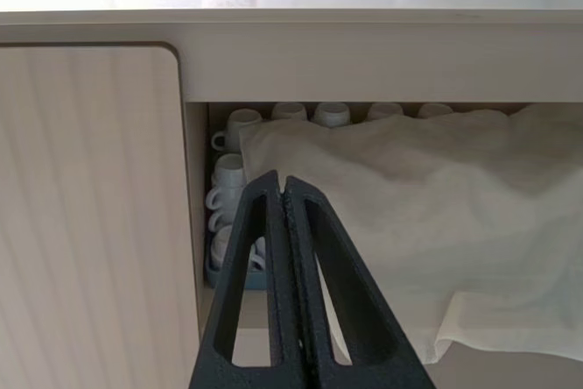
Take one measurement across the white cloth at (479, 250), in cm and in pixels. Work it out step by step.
Physical size ≈ 38.4 cm
Edge pixels: (471, 112), (486, 350)
Size in pixels = sqrt((486 - 471)^2 + (350 - 112)^2) = 238 px
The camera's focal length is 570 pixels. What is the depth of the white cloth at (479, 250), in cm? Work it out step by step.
Distance = focal length * physical size / size in pixels = 570 * 38.4 / 238 = 92.0 cm
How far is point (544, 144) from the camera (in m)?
0.90
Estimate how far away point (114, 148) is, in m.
0.67
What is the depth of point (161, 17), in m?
0.58
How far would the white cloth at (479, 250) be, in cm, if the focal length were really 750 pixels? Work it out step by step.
Distance = focal length * physical size / size in pixels = 750 * 38.4 / 238 = 121.0 cm
